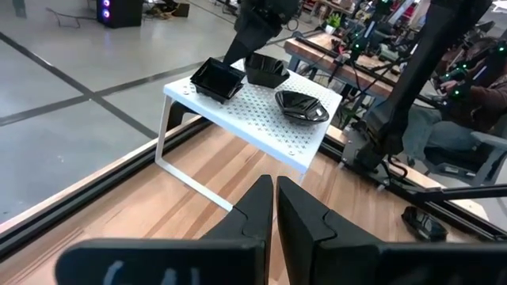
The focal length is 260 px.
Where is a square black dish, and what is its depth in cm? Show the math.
Location: (217, 78)
Endpoints: (197, 71), (238, 90)
Apparent span = √((238 − 197)² + (90 − 71)²) = 45 px
Physical span ≈ 6.7 cm
Depth = focal length × physical span / apparent span = 260 × 6.7 / 45 = 38.7 cm
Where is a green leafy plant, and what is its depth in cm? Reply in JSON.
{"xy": [333, 20], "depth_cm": 211.9}
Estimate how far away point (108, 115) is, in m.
1.730
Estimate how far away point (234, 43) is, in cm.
36.6
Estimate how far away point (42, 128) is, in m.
1.469
